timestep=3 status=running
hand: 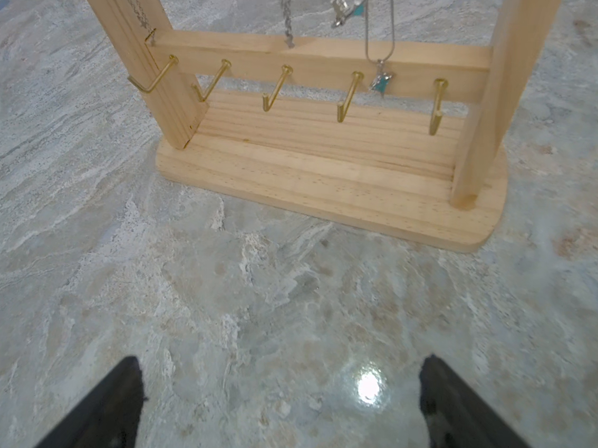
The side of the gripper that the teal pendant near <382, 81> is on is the right.
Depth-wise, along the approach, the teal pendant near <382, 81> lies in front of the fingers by 120 mm.
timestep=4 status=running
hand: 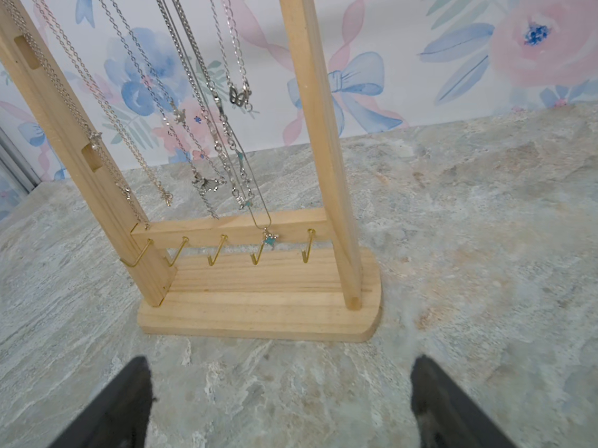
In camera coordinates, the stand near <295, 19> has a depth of 196 mm.
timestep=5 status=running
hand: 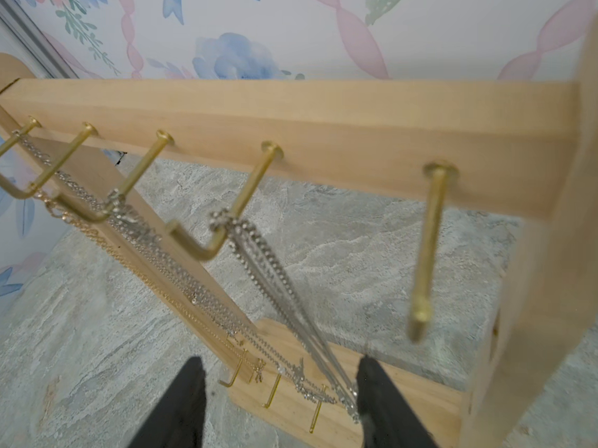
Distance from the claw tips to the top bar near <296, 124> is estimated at 63 mm.
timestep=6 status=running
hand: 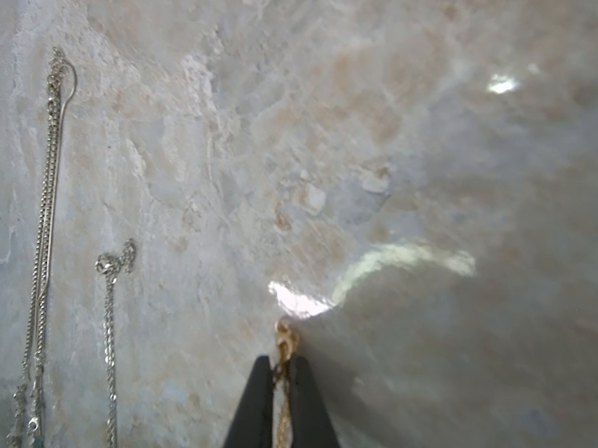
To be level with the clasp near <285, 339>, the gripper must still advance 6 mm.
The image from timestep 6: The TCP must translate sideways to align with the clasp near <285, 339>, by 1 mm to the left.
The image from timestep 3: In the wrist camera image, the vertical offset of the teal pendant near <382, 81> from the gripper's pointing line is 46 mm up.
